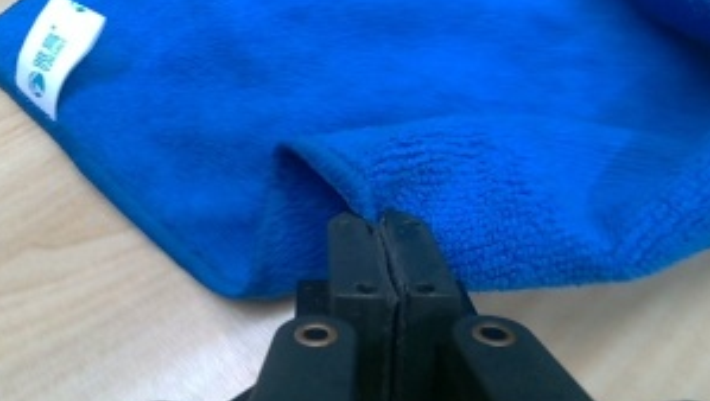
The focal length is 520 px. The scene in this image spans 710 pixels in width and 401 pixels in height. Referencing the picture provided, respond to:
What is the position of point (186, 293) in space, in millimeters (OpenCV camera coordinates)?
(-46, 25, 138)

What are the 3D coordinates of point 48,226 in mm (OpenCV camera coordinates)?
(-89, 7, 142)

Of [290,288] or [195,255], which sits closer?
[290,288]

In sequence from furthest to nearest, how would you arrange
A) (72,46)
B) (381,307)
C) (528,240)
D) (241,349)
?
(72,46), (241,349), (528,240), (381,307)

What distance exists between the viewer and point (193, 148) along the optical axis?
6.13 inches

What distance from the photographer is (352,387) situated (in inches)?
2.41

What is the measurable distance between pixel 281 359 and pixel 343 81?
123 millimetres

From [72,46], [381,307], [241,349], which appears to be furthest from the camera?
[72,46]

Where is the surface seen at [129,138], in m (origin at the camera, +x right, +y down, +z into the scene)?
(-0.070, -0.019, 0.156)

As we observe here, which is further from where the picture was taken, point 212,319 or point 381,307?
point 212,319

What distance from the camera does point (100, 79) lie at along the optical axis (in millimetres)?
165

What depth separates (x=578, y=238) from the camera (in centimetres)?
10.0

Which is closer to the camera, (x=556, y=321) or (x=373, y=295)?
(x=373, y=295)

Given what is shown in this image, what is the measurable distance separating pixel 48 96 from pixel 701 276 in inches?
7.96

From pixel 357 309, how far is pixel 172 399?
7.5 cm

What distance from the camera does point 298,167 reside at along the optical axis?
116 mm

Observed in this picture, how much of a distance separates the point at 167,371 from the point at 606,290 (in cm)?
12.3

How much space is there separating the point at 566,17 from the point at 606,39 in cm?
1.6

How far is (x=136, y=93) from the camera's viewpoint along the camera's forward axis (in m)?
0.164

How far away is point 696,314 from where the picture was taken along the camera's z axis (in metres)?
0.149

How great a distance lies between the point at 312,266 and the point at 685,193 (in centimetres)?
7.7

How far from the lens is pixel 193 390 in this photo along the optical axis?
126 mm

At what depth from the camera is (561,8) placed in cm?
19.8
